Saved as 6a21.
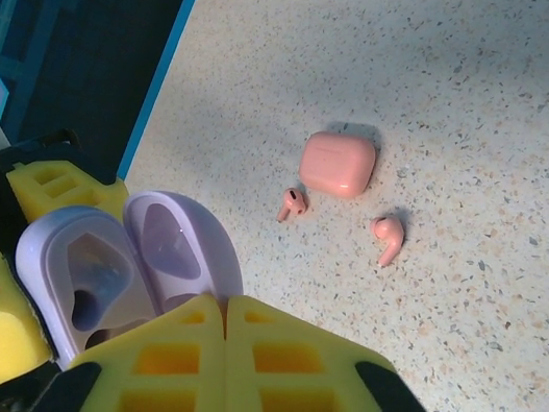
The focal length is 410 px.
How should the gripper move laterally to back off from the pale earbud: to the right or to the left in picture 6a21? left
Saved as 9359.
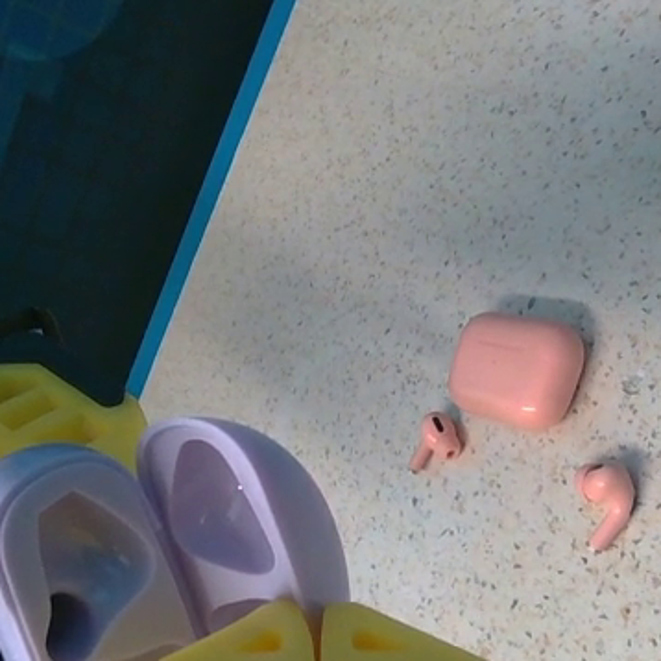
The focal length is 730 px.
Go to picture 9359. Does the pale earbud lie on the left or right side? right
